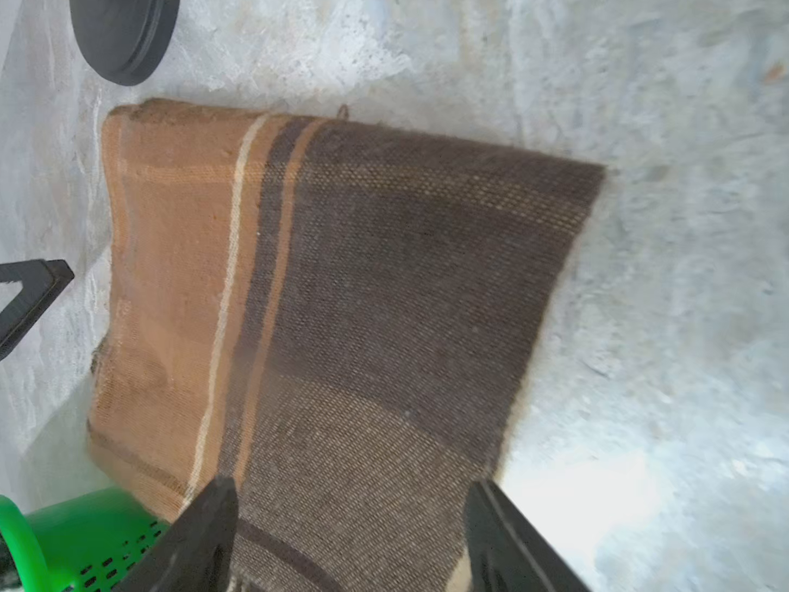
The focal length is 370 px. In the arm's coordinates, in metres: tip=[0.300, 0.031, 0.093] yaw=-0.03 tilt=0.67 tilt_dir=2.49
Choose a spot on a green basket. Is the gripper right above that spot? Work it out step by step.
Green basket: pixel (77, 545)
Where the gripper would land: (447, 391)
Gap right in the picture ≈ -0.222 m
Gap up in the picture ≈ -0.126 m
Picture right, in the arm's axes = (cos(yaw), sin(yaw)) = (cos(-0.03), sin(-0.03)) = (1.000, -0.030)
Picture up, in the arm's axes = (-sin(yaw), cos(yaw)) = (0.030, 1.000)
Move = gap right × picture right + gap up × picture up = -0.222 × (1.000, -0.030) + (-0.126) × (0.030, 1.000) = (-0.226, -0.119) m
Target = tip + move = (0.300, 0.031) + (-0.226, -0.119) = (0.074, -0.088) m
Length of the move = √((-0.226)² + (-0.119)²) = 0.255 m
Lined up (within 0.02 m)? 0.255 ≥ 0.02, so no
